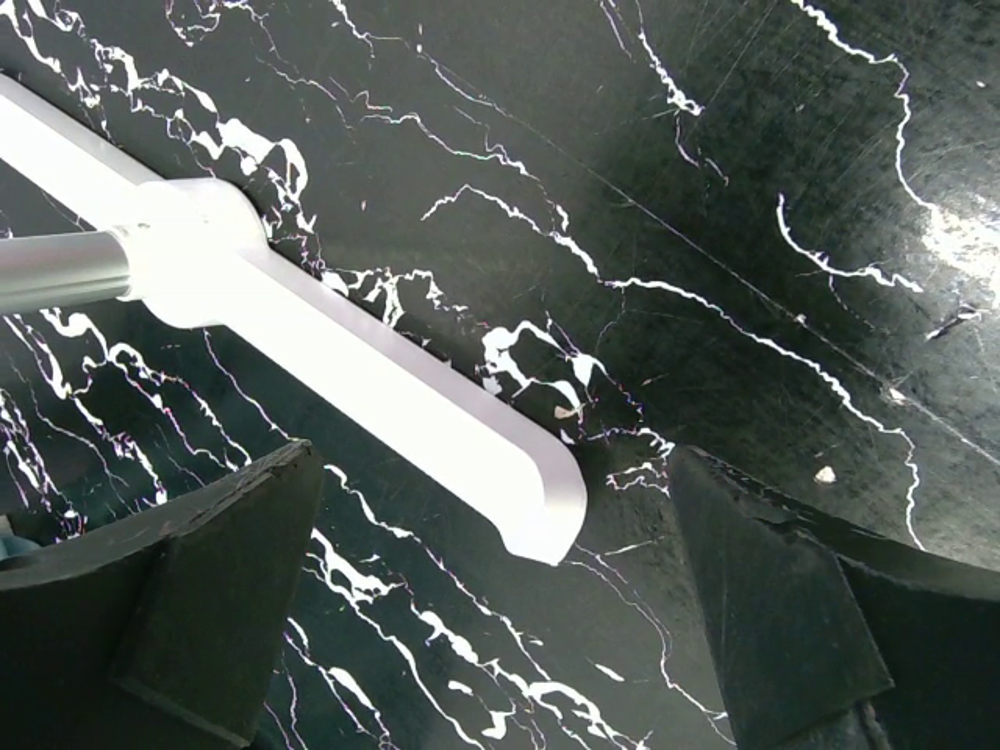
sideways move needed to align with the metal pole in millimeters? -> 141 millimetres to the left
How far away along the pointing direction is the metal pole from the gripper fingertips in millimeters? -> around 71 millimetres
